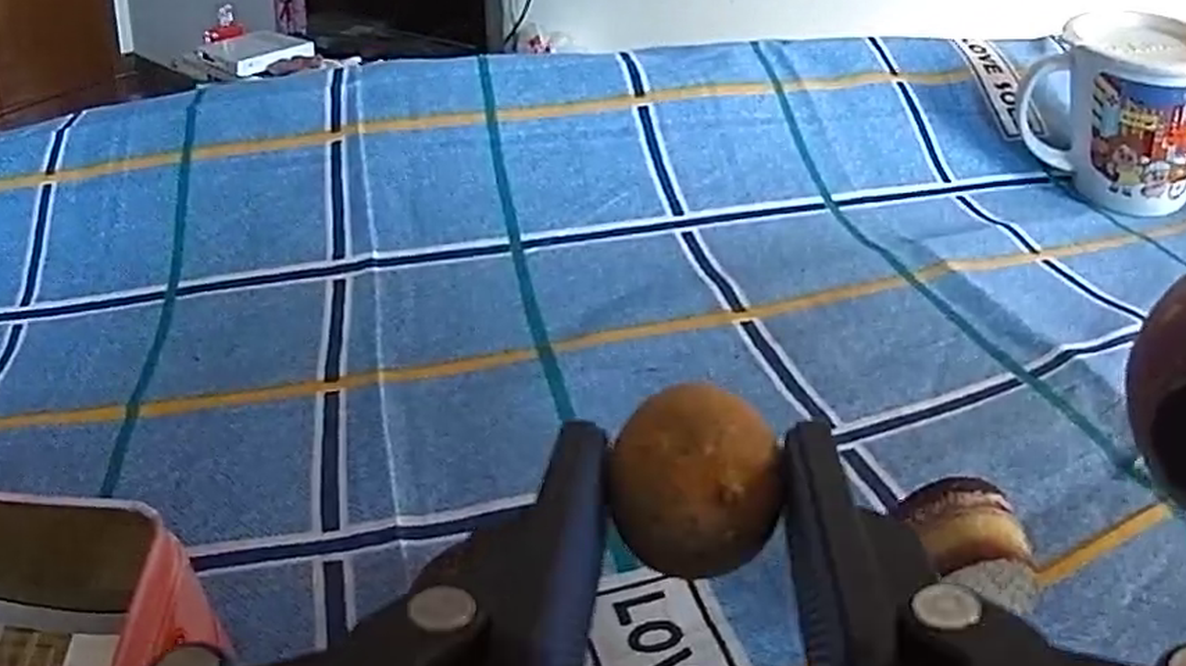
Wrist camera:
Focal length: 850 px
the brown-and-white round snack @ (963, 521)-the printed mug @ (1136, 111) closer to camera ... The brown-and-white round snack.
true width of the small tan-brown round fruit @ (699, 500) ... 2.3 centimetres.
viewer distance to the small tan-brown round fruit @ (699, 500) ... 10.6 centimetres.
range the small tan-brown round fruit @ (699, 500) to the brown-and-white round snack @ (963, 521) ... 11.0 centimetres.
